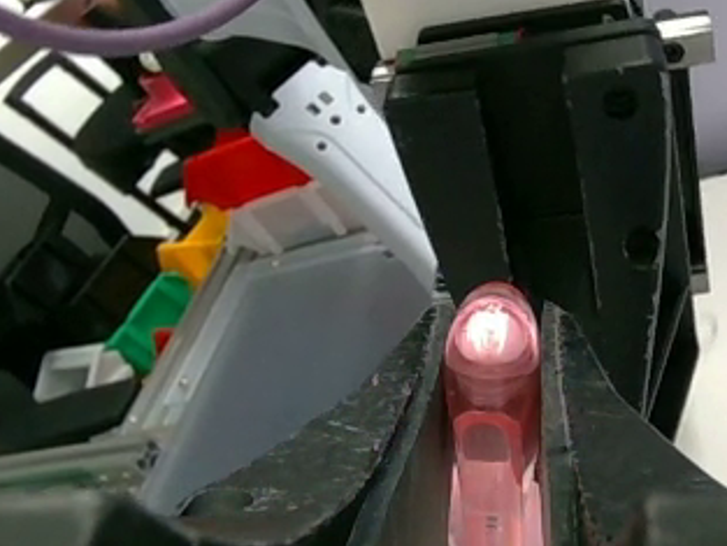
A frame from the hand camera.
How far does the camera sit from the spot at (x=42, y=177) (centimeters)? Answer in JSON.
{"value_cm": 161.2}
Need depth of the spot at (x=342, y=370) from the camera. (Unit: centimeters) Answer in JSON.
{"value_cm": 87.8}
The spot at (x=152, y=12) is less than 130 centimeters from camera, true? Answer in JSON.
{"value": true}
